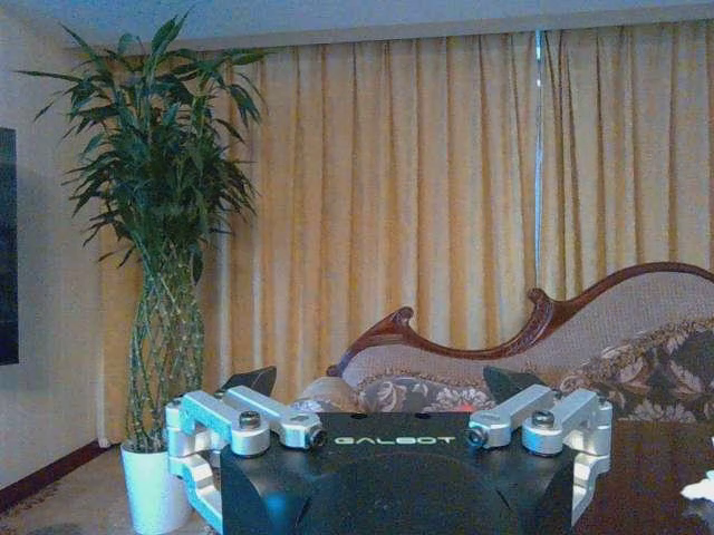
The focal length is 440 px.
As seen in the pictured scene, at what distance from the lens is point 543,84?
2.327 meters

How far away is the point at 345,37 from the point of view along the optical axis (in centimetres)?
231.3

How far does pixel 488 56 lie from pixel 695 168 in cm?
122.7

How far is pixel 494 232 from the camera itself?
91.90 inches

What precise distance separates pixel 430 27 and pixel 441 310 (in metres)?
1.471

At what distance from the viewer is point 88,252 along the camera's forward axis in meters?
2.444

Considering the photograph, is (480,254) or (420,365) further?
(480,254)

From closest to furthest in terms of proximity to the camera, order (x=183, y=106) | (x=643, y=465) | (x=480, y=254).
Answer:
1. (x=643, y=465)
2. (x=183, y=106)
3. (x=480, y=254)

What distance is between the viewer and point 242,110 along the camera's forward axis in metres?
2.108

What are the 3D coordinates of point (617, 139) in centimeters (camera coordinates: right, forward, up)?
(136.9, 230.9, 71.0)

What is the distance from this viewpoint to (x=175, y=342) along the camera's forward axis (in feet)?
6.273

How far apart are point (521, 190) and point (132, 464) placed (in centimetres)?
220.6

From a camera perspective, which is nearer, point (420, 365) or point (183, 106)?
point (420, 365)

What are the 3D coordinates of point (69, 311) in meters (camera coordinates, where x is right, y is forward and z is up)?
(-1.550, 2.326, -0.204)

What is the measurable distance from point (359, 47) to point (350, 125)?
44.0cm

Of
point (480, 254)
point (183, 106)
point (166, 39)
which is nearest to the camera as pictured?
point (166, 39)

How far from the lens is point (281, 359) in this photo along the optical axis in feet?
8.038

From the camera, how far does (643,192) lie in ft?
7.534

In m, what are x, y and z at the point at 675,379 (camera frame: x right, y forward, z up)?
(1.083, 1.490, -0.364)

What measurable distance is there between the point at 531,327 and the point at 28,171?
2.433 meters

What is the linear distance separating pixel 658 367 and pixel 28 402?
269.8 centimetres

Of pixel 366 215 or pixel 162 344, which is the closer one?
pixel 162 344

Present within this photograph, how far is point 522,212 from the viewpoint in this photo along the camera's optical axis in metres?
2.311
